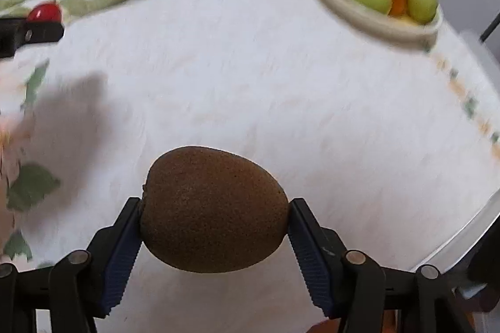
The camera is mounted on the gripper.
Looking through the camera, which side of the kiwi does the red cherry tomato at x=45, y=11 sit on, left or right?
=> left
Sorting by position in the frame with the lowest in the image listed first, which of the red cherry tomato at x=45, y=11 or the kiwi comes first?
=> the kiwi
If the image were rotated by 180 degrees, would the red cherry tomato at x=45, y=11 lie to the left or right of the kiwi?
=> right
Suppose the image is mirrored top-to-bottom; is the red cherry tomato at x=45, y=11 then positioned higher in it than the kiwi?
=> no
